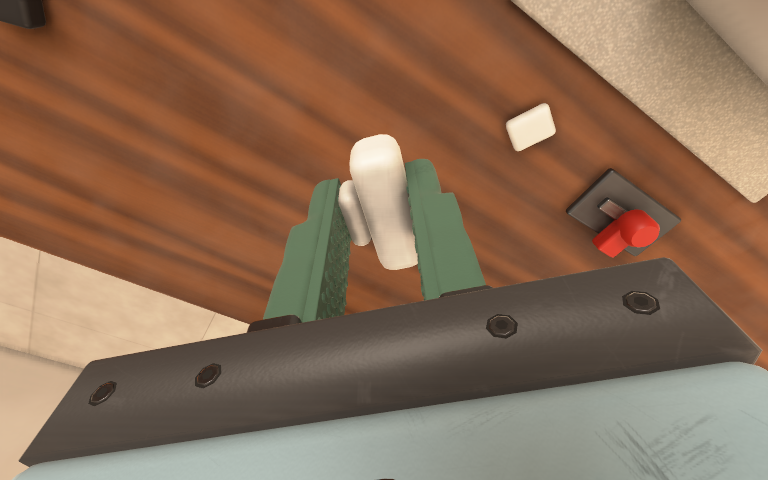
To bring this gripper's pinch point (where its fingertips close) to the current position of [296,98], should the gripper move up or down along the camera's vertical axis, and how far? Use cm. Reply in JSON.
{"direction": "up", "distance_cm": 8.7}

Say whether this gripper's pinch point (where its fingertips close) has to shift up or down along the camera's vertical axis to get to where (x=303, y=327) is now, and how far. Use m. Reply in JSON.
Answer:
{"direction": "down", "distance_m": 0.036}

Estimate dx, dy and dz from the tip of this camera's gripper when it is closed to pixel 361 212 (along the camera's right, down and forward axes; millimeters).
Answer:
(-6, 10, -14)

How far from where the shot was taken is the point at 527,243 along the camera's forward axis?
36.9cm

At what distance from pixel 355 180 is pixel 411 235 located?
0.098 feet

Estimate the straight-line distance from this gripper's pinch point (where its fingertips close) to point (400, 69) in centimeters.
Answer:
16.1

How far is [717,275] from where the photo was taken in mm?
400

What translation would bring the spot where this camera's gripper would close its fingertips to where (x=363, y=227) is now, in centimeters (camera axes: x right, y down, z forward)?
(-0.5, 1.5, -1.1)

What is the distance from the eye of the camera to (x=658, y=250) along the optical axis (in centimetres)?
37.8

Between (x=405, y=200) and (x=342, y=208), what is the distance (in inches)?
0.90

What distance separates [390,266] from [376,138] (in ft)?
0.16

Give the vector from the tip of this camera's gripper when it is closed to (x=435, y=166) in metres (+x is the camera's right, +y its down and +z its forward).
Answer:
(0.047, -0.043, 0.167)

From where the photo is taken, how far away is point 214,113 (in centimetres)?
28.9

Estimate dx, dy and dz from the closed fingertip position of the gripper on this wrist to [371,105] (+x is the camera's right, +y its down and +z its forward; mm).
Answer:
(-7, -84, 136)

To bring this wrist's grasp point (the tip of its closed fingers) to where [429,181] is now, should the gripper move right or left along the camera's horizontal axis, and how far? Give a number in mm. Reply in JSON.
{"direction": "right", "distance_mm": 18}

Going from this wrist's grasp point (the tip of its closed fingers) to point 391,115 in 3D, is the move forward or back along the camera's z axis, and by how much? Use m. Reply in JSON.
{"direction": "forward", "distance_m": 0.141}

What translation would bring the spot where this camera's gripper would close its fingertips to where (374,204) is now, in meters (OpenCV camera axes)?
(-0.001, 0.007, -0.022)

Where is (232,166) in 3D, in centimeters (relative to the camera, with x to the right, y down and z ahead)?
(-12.7, -6.2, 31.5)

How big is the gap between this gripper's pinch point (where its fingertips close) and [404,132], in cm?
16.4

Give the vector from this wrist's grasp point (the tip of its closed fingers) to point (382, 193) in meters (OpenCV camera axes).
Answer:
(0.002, 0.004, -0.024)
